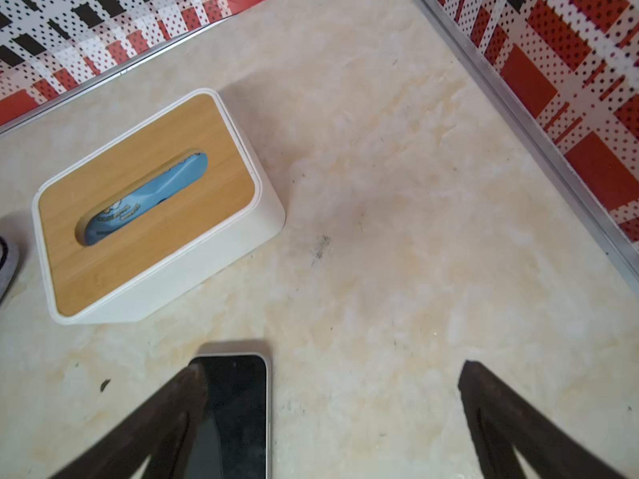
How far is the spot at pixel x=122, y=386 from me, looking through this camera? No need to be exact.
about 10 inches
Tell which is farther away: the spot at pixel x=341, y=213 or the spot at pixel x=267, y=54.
the spot at pixel x=267, y=54
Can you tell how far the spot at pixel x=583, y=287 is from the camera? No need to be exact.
about 8 inches
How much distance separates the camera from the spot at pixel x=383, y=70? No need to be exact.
about 11 inches
